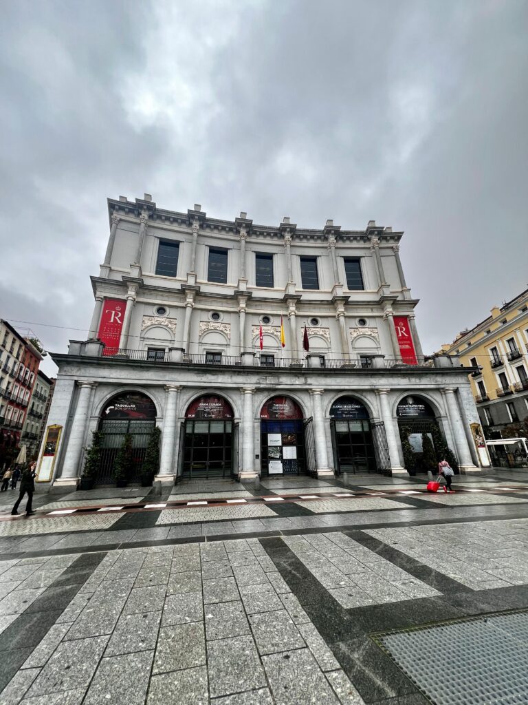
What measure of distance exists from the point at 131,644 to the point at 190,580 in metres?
1.67

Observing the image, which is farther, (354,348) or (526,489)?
(354,348)

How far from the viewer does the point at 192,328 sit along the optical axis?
24.9 m

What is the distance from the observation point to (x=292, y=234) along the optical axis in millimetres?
29953

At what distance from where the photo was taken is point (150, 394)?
59.1 feet

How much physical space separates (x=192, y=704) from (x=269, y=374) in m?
17.4

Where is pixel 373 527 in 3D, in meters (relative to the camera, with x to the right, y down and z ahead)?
(3.01, 4.79, 7.71)

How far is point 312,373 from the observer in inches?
802

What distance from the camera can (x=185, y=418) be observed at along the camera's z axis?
18.5m

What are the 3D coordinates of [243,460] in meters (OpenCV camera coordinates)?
(-1.28, 6.78, 17.69)

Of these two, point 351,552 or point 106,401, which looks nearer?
point 351,552

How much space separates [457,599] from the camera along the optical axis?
4066mm

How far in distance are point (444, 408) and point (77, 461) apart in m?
24.6

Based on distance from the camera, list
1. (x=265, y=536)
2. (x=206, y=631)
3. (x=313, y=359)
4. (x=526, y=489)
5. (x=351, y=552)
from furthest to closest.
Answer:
(x=313, y=359)
(x=526, y=489)
(x=265, y=536)
(x=351, y=552)
(x=206, y=631)

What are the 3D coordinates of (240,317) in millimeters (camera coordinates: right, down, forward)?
(-2176, -3249, 25750)

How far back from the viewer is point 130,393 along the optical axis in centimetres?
1812

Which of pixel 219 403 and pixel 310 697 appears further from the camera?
pixel 219 403

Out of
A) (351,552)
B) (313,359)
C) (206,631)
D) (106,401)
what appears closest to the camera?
(206,631)

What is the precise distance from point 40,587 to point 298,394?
1676 cm

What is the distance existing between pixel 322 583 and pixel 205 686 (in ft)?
8.54

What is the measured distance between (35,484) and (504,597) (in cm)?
1944

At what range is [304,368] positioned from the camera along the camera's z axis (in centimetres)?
2003

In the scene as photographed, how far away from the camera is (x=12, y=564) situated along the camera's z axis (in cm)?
572
